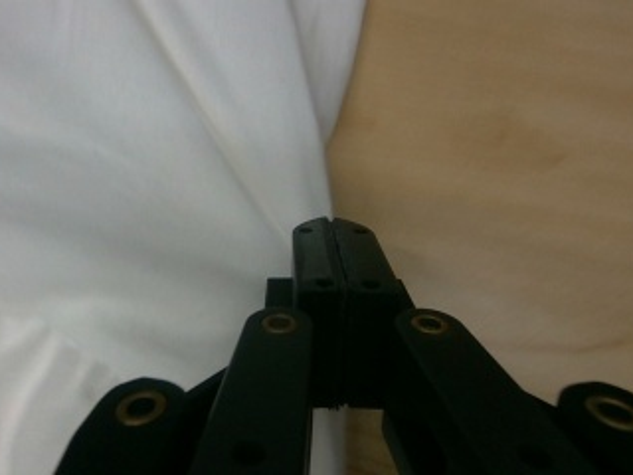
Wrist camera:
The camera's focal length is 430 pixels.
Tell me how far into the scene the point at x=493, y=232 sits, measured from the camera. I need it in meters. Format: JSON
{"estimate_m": 0.155}
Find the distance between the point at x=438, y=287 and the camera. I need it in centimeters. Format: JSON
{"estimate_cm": 14.8}
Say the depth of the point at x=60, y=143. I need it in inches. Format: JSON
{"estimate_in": 5.9}
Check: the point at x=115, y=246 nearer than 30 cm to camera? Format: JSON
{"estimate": true}
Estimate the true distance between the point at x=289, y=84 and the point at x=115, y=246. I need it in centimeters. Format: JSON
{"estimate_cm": 8.3}
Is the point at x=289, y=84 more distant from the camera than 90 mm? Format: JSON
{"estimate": true}
